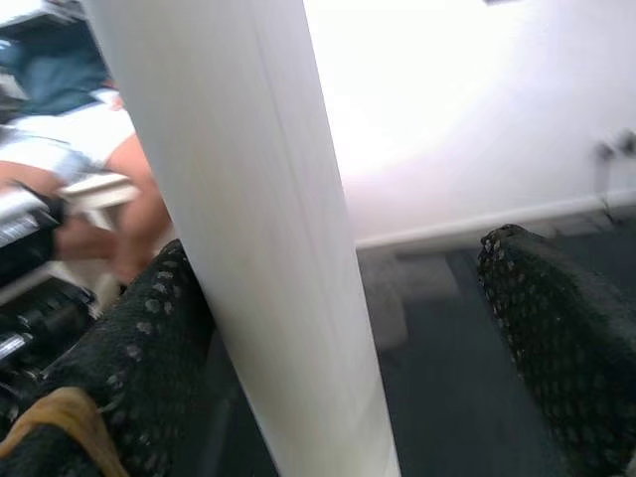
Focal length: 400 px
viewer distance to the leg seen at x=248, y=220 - 6.3 cm
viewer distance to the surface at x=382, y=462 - 8.2 cm
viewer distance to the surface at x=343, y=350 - 7.2 cm
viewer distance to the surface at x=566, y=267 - 7.1 cm
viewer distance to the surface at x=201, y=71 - 5.6 cm
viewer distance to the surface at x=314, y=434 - 8.0 cm
